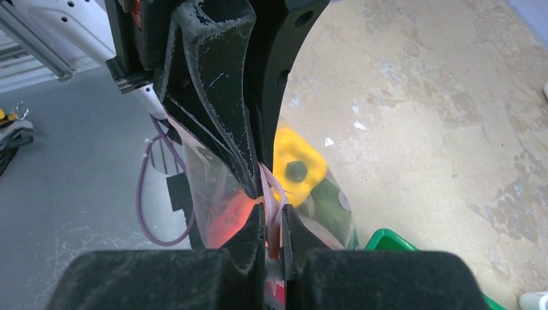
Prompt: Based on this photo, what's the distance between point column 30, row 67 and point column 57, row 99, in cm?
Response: 12.0 centimeters

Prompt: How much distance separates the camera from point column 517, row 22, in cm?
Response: 62.1 centimeters

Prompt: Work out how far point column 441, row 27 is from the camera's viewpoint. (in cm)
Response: 62.3 centimeters

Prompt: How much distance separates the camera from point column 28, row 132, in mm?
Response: 552 millimeters

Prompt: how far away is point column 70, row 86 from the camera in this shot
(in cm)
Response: 59.5 centimeters

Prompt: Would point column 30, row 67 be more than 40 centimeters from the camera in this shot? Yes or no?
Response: Yes

